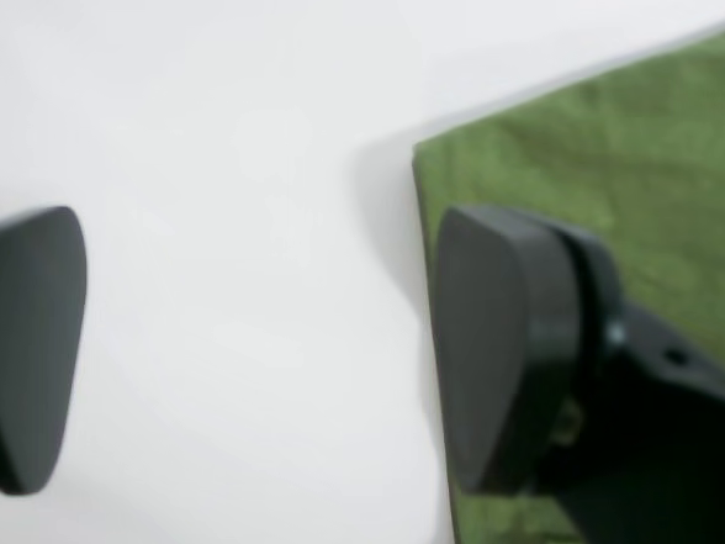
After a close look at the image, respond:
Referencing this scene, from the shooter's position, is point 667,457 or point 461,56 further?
point 461,56

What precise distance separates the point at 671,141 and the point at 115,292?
20.9 cm

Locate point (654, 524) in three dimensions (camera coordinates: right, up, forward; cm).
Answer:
(3.2, -2.8, 7.7)

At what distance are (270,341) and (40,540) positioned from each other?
0.142m

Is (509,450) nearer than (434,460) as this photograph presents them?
Yes

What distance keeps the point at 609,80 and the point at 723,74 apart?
0.104 feet

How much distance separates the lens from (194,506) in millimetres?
259

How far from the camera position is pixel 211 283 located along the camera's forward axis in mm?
259

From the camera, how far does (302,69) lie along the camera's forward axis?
0.828ft

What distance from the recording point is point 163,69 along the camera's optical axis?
0.870 ft

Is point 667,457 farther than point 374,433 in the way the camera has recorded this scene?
No

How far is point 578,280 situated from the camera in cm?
8.0

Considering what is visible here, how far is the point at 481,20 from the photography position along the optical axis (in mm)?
238

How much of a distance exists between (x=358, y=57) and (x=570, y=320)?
7.50 inches

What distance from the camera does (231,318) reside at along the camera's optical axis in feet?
0.844

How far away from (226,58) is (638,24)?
0.143 meters

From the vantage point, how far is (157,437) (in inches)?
10.39

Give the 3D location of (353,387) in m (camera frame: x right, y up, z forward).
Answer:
(-0.004, -0.043, 0.246)

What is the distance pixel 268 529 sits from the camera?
252 millimetres

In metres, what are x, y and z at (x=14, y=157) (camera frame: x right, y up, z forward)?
(-0.154, 0.051, 0.282)

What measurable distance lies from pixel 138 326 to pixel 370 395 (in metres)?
0.100
